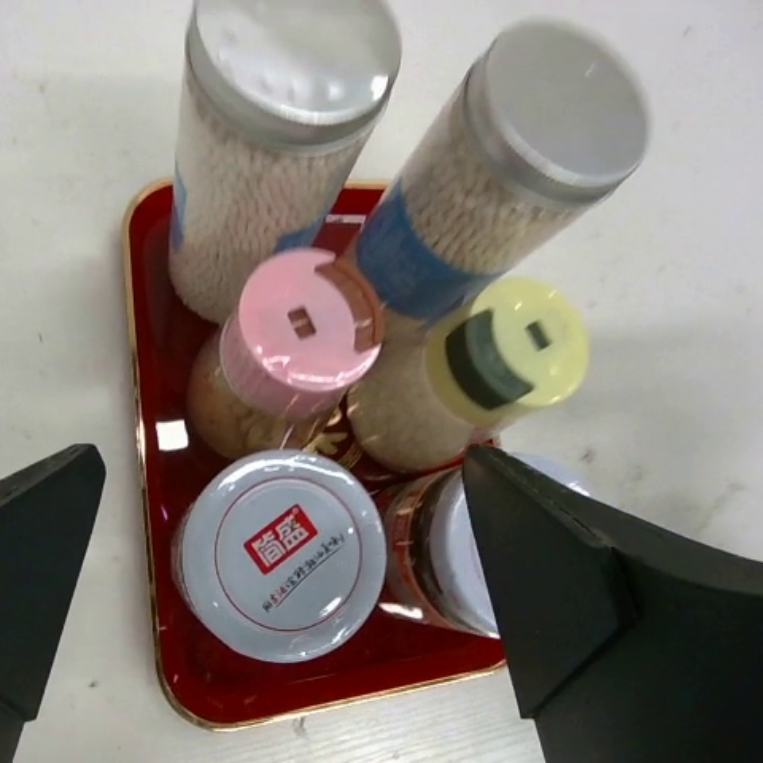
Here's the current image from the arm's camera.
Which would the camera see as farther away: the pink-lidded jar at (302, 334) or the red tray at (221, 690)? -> the red tray
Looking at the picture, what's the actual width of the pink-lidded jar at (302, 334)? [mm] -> about 42 mm
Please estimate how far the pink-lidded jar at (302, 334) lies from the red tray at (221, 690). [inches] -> about 6.2 in
